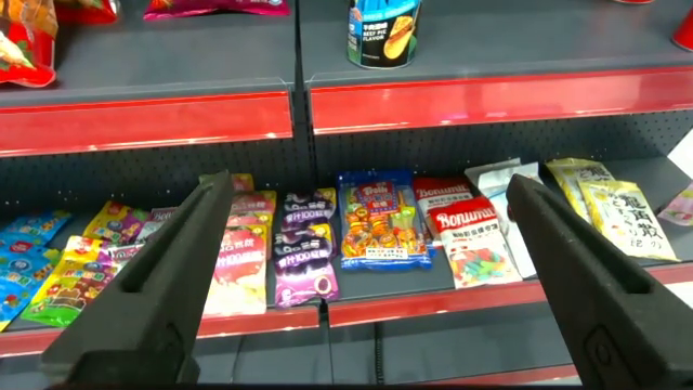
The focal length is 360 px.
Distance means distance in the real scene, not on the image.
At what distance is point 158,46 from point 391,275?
488mm

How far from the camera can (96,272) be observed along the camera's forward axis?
65.0 cm

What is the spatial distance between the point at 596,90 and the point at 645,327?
1.087 ft

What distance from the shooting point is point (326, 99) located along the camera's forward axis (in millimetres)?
301

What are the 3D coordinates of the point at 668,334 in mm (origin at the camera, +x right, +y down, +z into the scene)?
(61, 25, 69)

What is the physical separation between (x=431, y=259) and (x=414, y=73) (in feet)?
1.395

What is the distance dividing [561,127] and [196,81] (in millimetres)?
771

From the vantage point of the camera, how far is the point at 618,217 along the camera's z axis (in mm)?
711

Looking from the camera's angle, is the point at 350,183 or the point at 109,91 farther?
the point at 350,183

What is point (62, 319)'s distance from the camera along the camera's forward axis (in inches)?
22.73

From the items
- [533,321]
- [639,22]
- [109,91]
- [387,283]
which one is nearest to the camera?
[109,91]

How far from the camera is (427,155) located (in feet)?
2.568

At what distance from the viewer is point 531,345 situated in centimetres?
97.4

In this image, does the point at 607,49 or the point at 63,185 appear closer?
the point at 607,49

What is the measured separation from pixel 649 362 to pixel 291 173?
2.403 ft

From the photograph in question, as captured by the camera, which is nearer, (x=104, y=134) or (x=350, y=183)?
(x=104, y=134)

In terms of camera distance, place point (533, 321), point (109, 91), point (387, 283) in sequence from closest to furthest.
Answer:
point (109, 91) < point (387, 283) < point (533, 321)

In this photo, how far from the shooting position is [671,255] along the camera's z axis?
0.673m

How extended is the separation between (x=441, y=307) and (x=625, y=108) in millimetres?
425

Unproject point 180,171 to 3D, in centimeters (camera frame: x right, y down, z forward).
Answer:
(-35.7, -6.8, 72.7)

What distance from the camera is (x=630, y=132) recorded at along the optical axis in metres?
0.819

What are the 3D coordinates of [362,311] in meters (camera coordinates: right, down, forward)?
(0.020, 0.188, 0.617)

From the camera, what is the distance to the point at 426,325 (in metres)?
0.997
